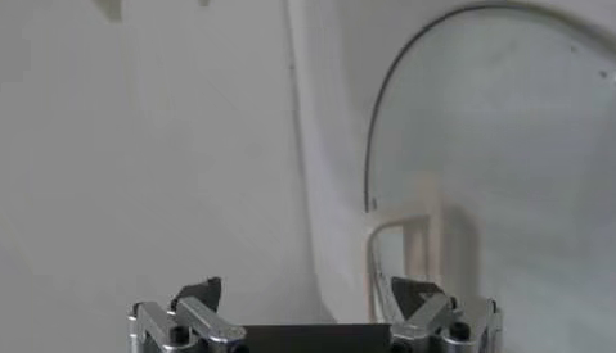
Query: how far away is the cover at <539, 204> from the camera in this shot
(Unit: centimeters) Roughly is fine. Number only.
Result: 21
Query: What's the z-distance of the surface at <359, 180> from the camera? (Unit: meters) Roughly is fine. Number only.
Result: 0.41
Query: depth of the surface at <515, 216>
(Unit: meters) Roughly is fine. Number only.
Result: 0.22
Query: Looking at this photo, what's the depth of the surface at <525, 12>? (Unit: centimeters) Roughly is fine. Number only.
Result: 20
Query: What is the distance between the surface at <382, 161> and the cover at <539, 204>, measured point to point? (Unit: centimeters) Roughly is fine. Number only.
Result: 16
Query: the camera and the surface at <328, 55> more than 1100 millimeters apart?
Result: No.
